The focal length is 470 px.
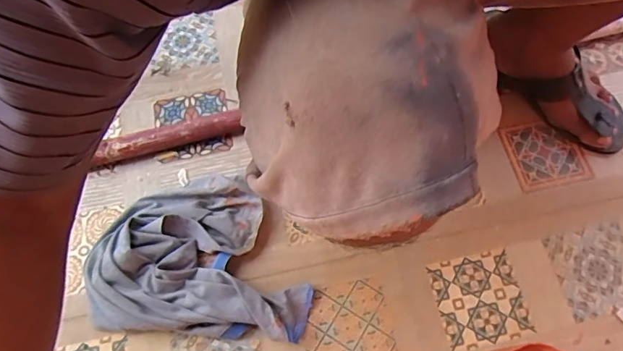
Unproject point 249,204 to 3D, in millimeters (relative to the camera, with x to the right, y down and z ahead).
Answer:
(-85, 39, 645)

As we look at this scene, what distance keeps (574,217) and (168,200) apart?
0.56m

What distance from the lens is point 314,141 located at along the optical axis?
8.59 inches

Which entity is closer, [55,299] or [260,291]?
[55,299]

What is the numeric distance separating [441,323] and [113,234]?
1.413 feet

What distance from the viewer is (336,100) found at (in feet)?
0.69

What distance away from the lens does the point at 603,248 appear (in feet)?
1.99

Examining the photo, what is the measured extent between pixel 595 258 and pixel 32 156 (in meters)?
0.64

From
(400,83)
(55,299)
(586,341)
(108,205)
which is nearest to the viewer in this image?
(400,83)

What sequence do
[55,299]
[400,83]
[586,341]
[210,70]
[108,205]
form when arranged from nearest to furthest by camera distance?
[400,83]
[55,299]
[586,341]
[108,205]
[210,70]

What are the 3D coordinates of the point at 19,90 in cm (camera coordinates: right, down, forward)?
(-15.6, -4.5, 25.5)

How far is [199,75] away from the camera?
29.30 inches

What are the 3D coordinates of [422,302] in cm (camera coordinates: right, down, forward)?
(14.3, 16.3, 59.4)

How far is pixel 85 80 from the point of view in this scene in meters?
0.27

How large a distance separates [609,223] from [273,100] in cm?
57.5

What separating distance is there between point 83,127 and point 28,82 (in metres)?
0.04

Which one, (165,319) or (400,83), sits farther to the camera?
(165,319)

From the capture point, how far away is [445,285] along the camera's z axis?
1.975 feet

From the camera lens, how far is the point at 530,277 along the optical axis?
0.60 meters

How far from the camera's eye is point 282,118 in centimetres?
23.4

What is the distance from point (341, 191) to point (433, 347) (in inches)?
16.85

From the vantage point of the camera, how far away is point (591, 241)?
2.003 ft

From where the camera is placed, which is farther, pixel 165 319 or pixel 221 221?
pixel 221 221
